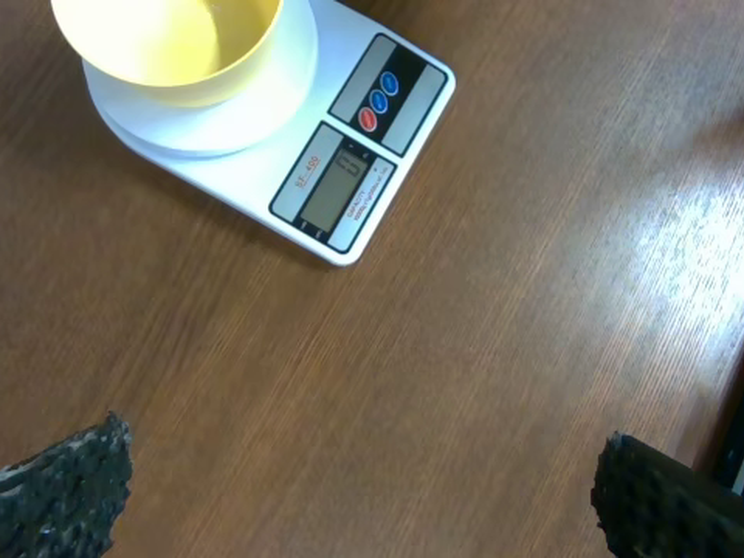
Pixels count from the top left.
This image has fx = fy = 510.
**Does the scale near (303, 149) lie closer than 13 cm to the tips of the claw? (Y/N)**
N

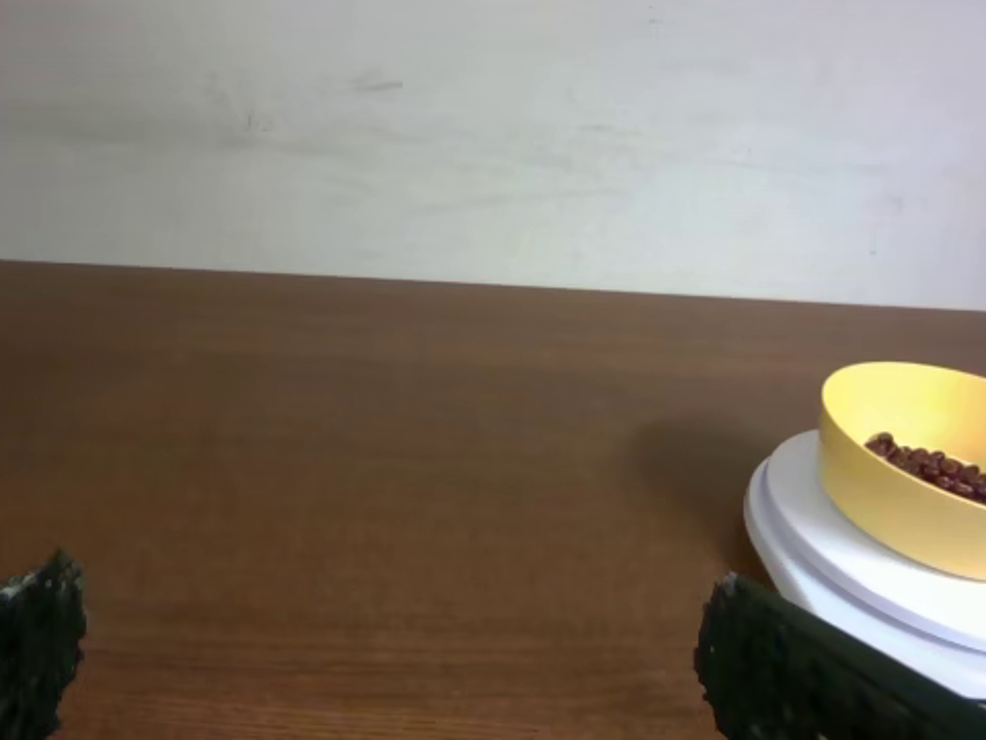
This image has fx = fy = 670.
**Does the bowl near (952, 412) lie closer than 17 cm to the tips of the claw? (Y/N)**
N

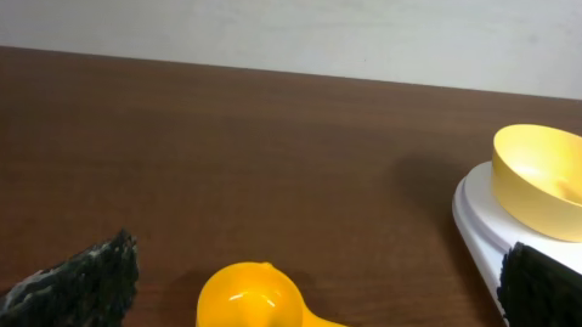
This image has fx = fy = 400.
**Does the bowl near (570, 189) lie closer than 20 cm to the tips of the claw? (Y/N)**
N

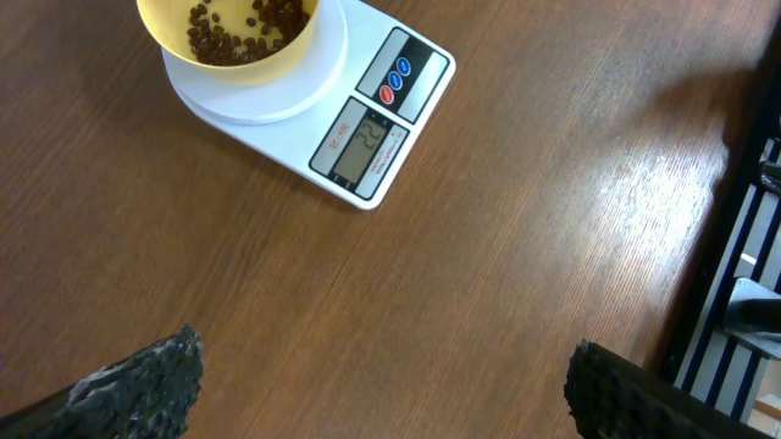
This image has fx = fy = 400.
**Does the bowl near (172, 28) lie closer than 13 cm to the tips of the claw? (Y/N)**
N

